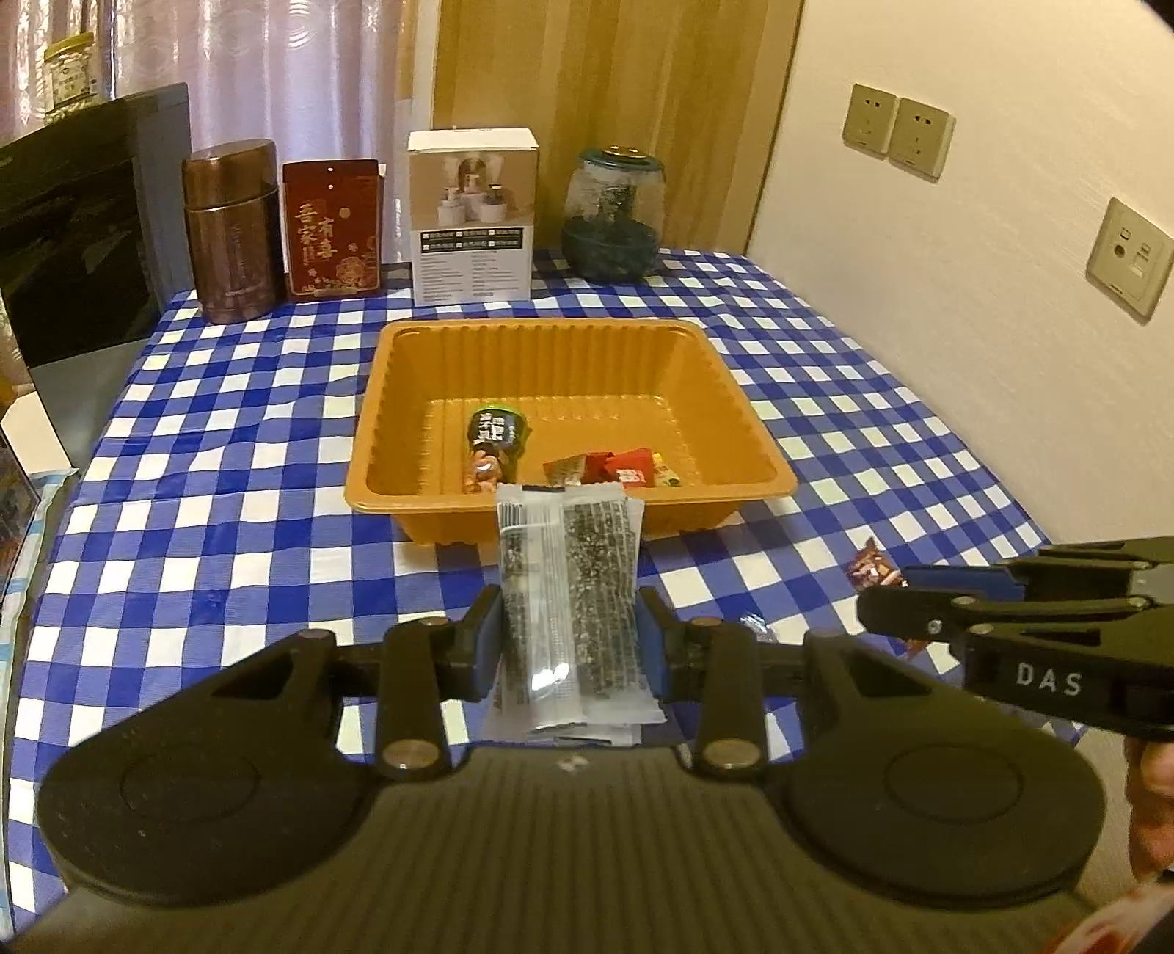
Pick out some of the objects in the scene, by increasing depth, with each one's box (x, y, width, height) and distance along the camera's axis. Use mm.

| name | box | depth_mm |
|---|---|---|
| red candy wrapper | [845, 537, 85, 121] | 190 |
| brown wrapped candy | [463, 449, 40, 44] | 364 |
| small snack packet | [543, 452, 68, 35] | 365 |
| red candy wrapper | [583, 451, 29, 33] | 372 |
| small snack packet | [603, 448, 52, 39] | 389 |
| small snack packet | [652, 452, 30, 35] | 397 |
| small snack packet | [463, 405, 65, 88] | 408 |
| brown metal canister | [183, 139, 102, 185] | 445 |
| beige wall socket | [888, 99, 67, 81] | 460 |
| orange plastic basket | [345, 318, 452, 225] | 476 |
| white cardboard box | [408, 128, 130, 177] | 507 |
| beige wall socket | [842, 84, 55, 71] | 520 |
| glass jar | [561, 146, 104, 138] | 610 |

